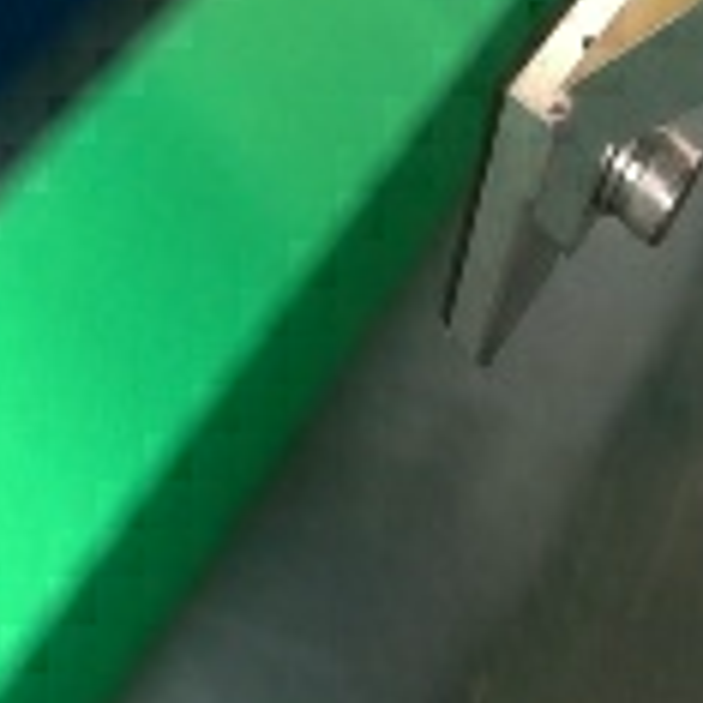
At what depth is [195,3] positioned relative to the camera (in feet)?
0.461

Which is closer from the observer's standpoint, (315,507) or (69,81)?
(315,507)

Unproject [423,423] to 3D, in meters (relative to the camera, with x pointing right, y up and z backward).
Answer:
(0.011, -0.009, -0.159)

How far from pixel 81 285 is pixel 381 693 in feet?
0.206

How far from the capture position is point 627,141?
10.9 centimetres

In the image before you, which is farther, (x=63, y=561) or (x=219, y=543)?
(x=219, y=543)

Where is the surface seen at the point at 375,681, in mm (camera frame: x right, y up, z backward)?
(3, -36, -141)

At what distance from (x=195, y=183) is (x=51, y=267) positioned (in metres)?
0.022

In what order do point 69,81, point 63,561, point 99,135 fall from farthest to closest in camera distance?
point 69,81 → point 99,135 → point 63,561

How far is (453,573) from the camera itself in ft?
0.491

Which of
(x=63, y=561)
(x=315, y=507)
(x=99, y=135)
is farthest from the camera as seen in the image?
(x=315, y=507)

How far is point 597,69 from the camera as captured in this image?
0.105 metres

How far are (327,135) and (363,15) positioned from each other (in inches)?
0.76

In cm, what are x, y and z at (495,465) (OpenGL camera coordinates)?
(2.3, -1.4, -15.8)

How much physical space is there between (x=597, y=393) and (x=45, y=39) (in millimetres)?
116

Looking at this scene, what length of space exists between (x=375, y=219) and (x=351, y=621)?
0.046 meters

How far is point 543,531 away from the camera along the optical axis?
154 millimetres

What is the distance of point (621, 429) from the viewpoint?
164 mm

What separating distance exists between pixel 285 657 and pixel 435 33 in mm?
74

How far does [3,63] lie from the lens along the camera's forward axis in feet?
0.568

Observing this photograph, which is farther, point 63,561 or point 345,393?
point 345,393

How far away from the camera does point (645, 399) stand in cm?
16.7

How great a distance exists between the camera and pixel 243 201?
0.416ft
